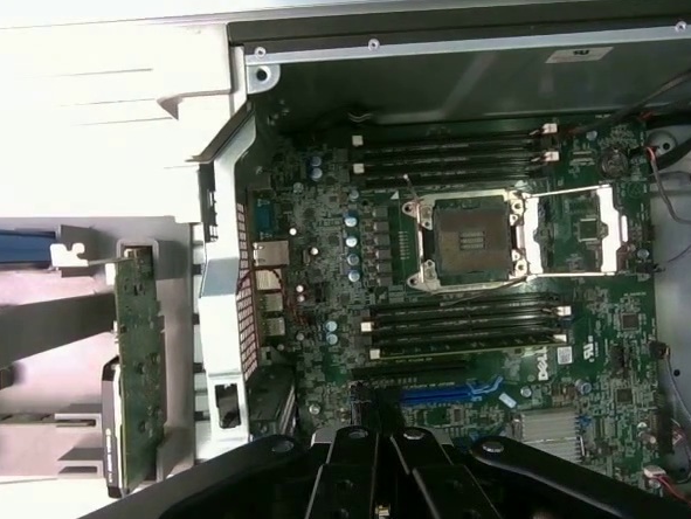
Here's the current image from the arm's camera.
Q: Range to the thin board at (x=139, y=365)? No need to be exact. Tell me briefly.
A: 31 cm, roughly.
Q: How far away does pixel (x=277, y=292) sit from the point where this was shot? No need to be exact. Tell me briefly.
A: 34 cm from the camera.
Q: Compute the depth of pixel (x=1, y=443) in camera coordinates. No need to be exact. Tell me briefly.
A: 36 cm or so.
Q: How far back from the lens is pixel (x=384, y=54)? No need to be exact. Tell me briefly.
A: Looks like 20 cm.
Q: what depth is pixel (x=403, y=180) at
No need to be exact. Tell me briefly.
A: Close to 35 cm.
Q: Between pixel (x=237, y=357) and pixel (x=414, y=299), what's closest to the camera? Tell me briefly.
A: It's pixel (x=237, y=357).
